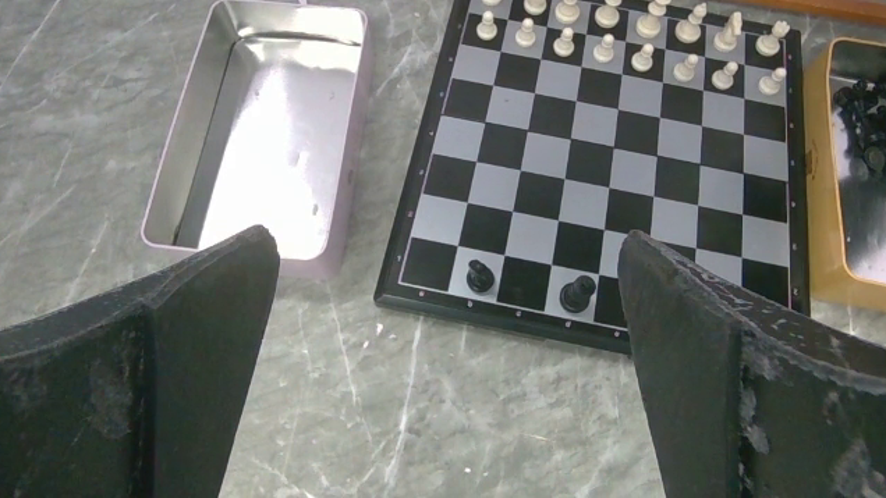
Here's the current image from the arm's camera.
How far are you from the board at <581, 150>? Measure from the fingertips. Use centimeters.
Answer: Distance is 29.8 cm.
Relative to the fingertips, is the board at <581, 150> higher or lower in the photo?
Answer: The board at <581, 150> is higher in the photo.
